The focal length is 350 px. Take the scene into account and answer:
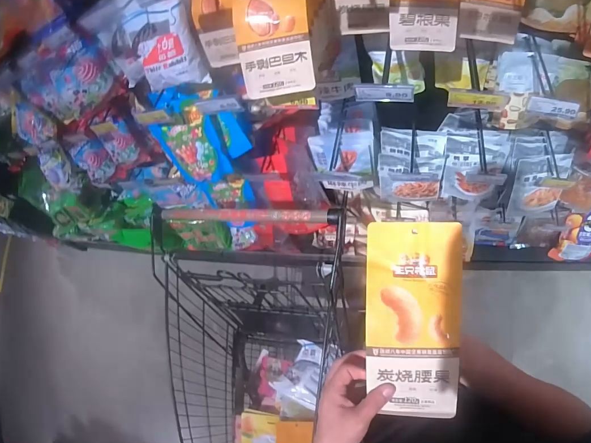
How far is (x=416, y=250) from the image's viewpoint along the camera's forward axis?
377 millimetres

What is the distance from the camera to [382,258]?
0.391 meters

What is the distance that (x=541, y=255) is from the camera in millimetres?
1114

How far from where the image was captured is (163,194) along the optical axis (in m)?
1.177

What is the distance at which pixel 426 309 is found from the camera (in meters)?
0.366

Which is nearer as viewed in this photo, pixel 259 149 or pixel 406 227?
pixel 406 227

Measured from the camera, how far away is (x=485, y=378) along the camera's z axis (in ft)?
1.191

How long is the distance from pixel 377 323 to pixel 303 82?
1.192 feet

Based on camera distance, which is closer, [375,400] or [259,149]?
[375,400]

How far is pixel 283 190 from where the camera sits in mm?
988

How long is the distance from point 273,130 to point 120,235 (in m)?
0.913

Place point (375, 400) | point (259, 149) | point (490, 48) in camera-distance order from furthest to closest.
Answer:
point (259, 149) → point (490, 48) → point (375, 400)

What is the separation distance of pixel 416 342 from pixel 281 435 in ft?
1.946

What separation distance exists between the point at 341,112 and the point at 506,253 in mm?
832

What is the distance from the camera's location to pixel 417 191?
3.113 feet

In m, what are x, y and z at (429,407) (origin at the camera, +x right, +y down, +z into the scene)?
(0.149, 0.223, 0.352)

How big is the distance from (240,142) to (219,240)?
0.690 meters

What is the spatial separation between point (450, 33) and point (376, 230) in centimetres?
36.0

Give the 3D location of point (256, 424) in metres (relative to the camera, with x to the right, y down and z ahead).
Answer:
(-0.136, 0.534, 0.828)

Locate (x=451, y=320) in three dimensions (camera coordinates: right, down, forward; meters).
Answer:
(0.174, 0.113, 0.356)

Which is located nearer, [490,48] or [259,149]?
[490,48]

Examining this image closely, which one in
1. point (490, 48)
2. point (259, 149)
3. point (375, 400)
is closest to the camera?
point (375, 400)

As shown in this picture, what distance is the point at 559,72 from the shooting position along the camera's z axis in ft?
1.766
